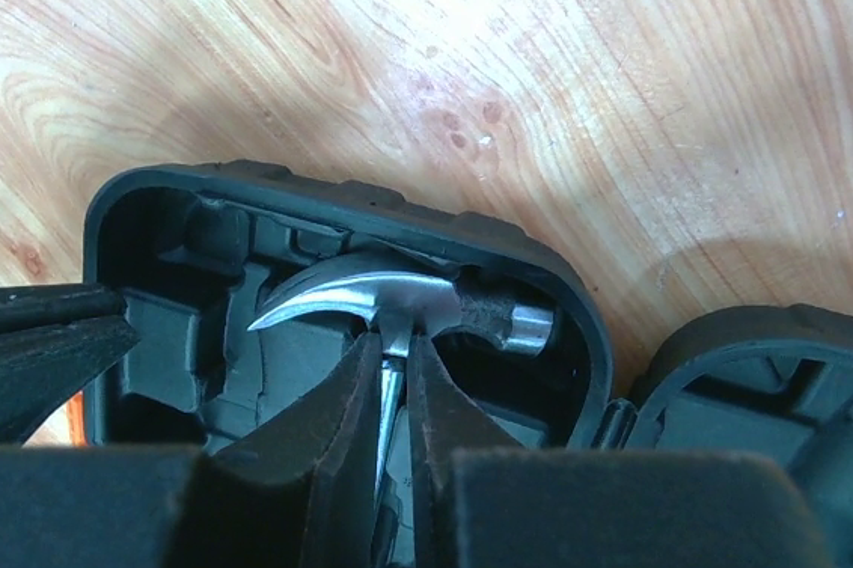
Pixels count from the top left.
**Given the fingertips' 30 mm straight-line range, does the hammer at [403, 300] lie out of range? Format: JSON**
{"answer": false}

**Left or right: which way does the hammer at [403, 300] travel to reach the case at [797, 386] in this shot? Format: JSON**
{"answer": "right"}

**When the hammer at [403, 300] is moved to the case at [797, 386], is the motion up or down in the image? Format: JSON**
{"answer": "down"}

